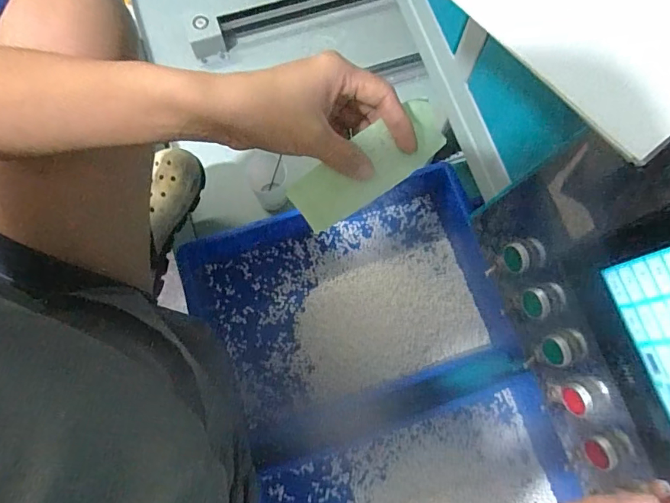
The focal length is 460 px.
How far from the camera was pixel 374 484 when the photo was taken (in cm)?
62.5

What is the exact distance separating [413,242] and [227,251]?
0.944 ft

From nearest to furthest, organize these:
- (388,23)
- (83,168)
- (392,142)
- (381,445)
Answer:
(392,142), (83,168), (381,445), (388,23)

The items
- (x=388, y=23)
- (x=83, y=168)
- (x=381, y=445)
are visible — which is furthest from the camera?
(x=388, y=23)

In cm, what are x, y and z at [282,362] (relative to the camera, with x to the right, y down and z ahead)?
(-7.7, 16.2, 66.5)

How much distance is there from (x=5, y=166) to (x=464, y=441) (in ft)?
2.02

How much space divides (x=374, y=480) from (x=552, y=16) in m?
0.63

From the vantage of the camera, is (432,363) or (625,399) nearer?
(625,399)

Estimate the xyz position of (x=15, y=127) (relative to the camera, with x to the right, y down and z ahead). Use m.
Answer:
(-0.205, -0.079, 0.292)

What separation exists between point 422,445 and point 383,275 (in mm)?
245

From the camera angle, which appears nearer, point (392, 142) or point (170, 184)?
point (392, 142)

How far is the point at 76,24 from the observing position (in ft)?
1.21

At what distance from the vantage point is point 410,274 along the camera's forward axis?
0.69 metres

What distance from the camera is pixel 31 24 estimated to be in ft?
1.21

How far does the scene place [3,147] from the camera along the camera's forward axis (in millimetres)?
301

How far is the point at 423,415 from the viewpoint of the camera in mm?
641

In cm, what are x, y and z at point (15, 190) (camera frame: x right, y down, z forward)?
(-25.5, -4.9, 36.3)

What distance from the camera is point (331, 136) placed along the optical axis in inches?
11.60

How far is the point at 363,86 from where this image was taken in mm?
298

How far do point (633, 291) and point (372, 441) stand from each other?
41.9cm

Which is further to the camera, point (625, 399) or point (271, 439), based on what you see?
point (271, 439)

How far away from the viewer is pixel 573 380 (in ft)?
1.32

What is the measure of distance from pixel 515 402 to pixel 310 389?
29.2 cm
